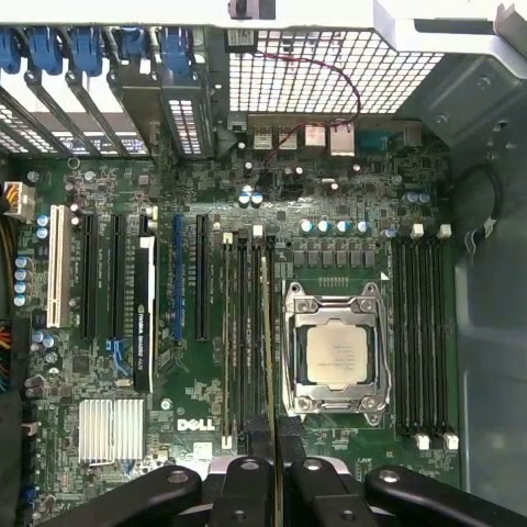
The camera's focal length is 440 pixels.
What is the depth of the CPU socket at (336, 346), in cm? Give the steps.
Physical size ≈ 8.2 cm
Endpoints: (336, 296), (336, 412)
Apparent size = 412 - 296 = 116 px
Depth = focal length · physical size / apparent size = 440 · 8.2 / 116 = 31.1 cm
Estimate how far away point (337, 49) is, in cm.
21.6
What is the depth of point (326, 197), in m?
0.32
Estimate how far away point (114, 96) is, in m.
0.22
